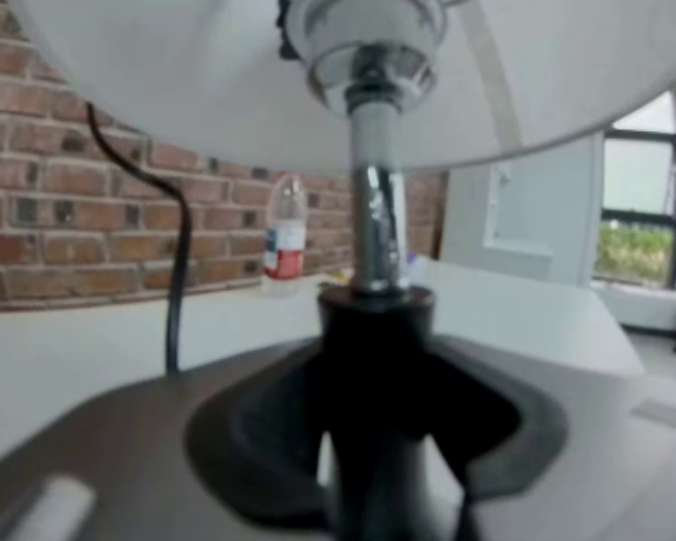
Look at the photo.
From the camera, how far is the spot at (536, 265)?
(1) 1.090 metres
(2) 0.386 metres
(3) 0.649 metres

1

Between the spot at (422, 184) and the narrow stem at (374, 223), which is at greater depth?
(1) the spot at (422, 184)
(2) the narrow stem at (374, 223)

1

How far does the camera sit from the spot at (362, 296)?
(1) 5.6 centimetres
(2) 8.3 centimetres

2

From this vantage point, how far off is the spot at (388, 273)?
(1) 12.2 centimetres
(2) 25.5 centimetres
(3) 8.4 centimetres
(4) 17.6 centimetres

3

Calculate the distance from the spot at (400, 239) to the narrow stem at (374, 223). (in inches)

0.4 inches

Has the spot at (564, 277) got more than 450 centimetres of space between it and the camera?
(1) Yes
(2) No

2

